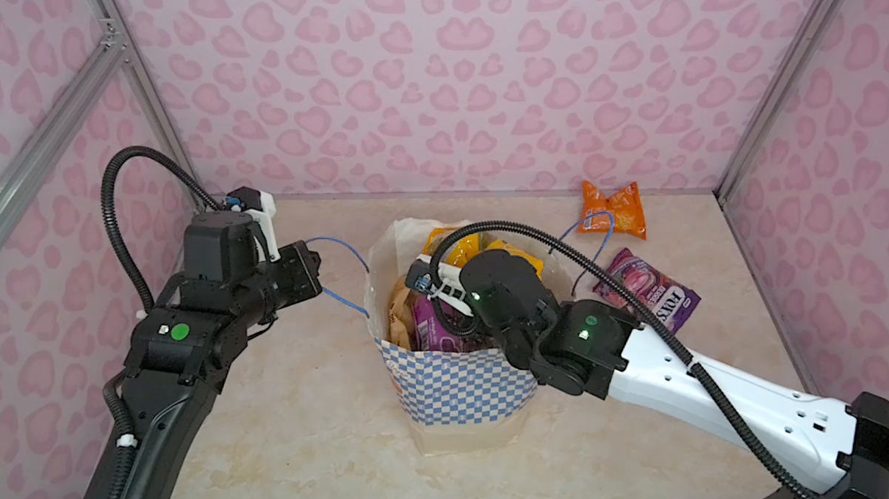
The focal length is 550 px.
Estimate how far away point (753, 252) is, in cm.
118.3
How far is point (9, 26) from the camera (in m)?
0.728
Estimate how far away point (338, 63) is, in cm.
101.8
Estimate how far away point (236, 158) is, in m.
1.176
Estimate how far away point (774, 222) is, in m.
1.118
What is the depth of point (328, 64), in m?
1.019
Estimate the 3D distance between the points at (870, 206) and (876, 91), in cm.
18.0
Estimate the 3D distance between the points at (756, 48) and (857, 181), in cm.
29.5
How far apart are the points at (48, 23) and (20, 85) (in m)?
0.112
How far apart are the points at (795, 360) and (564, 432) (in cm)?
49.0
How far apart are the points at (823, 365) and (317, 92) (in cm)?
105.9
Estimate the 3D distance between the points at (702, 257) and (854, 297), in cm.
27.0
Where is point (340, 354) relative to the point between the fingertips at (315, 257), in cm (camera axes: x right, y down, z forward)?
-0.9, 18.0, 25.0
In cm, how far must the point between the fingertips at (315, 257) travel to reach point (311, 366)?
31.2
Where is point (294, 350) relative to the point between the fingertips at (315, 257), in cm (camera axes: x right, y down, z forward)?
-9.3, 17.3, 25.5
